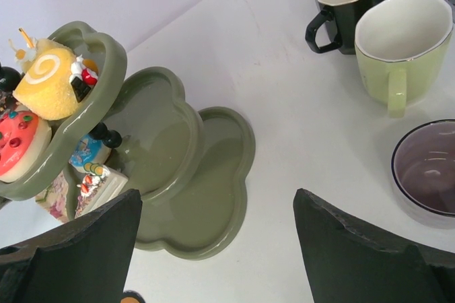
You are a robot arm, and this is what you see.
Operator: Sweeping the gripper from the image's right edge toward its left edge, which object does it meet first, the dark-rimmed mug at (448, 168) or the black mug at (336, 27)?
A: the black mug B: the dark-rimmed mug
Robot: B
Operator: Suppose a caption reads 'the black mug at (336, 27) appears on the right side of the dark-rimmed mug at (448, 168)'. Is the caption in error?
A: yes B: no
Robot: A
Operator: If this image were projected onto a see-through screen, is the green mug at (404, 47) on the left or right for viewers behind the screen?
A: left B: right
Robot: A
